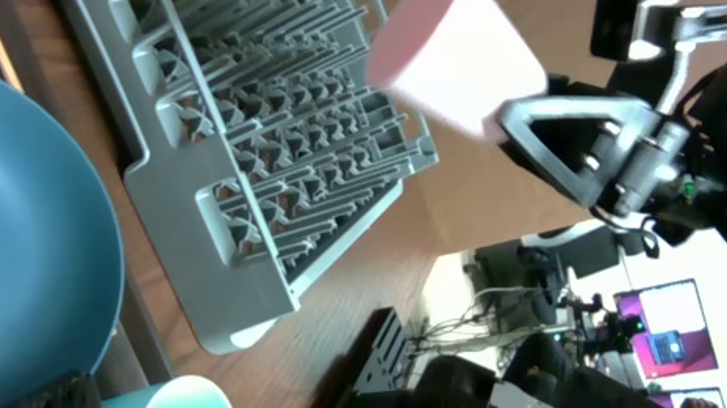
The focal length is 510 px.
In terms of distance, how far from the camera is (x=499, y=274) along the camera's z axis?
364.3 cm

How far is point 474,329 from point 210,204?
310.8cm

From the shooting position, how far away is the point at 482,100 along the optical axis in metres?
0.265

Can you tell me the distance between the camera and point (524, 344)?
7.110ft

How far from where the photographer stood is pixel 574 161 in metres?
0.299

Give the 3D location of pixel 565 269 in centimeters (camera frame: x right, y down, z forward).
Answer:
(132.2, 43.5, 341.9)

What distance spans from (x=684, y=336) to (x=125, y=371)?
3072mm

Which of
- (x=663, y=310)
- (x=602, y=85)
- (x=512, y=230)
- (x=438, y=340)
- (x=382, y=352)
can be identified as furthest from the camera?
(x=438, y=340)

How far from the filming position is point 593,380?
3.47 inches

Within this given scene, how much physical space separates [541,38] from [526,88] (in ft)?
2.160

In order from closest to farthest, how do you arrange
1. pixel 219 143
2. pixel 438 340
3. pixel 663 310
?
pixel 219 143
pixel 663 310
pixel 438 340

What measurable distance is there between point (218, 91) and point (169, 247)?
181 mm

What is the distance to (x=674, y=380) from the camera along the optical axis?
2815mm

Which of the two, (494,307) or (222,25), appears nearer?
(222,25)

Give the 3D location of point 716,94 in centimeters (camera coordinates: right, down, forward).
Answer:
(23.1, -7.2, 34.8)

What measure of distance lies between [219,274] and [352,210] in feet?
0.956

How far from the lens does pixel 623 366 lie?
2204 millimetres

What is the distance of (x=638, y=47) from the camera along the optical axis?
12.21 inches

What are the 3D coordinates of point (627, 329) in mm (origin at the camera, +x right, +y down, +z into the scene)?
(1104, 526, 2181)

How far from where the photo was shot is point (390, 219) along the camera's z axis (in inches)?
32.71

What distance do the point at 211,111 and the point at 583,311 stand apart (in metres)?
2.347

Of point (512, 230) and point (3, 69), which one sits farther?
point (512, 230)

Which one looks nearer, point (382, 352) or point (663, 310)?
point (382, 352)
